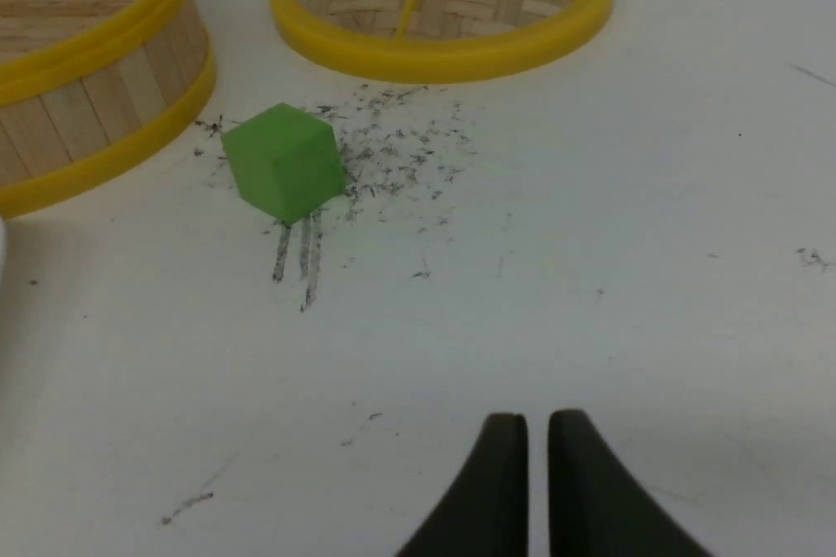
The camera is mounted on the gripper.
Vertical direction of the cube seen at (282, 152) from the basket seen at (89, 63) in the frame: down
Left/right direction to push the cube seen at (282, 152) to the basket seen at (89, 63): left.
